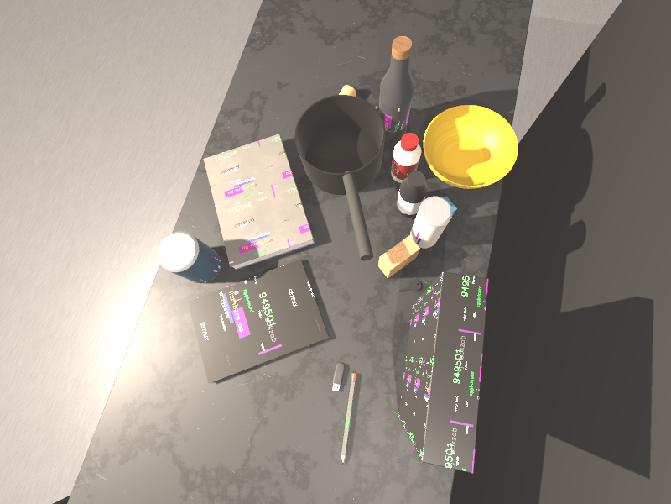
### Of the bottle seen at column 397, row 91 and the surface at column 15, row 375, which one is farther from the camera? Answer in a sentence.
The surface at column 15, row 375 is further away.

### how far apart the surface at column 181, row 192 and the can seen at column 430, row 221
(in centimetres) Tell me briefly.
158.1 centimeters or so.

### Not the pixel distance, the real one: how far is the pencil seen at column 349, row 417 from the bottle seen at column 397, row 91 in centimetres? Tell me briefly.
Approximately 56.9 centimeters.

### How far does the surface at column 376, row 164 lie from the point of view of this shot in centimetres? Tell me briefly.
Approximately 70.6 centimeters.

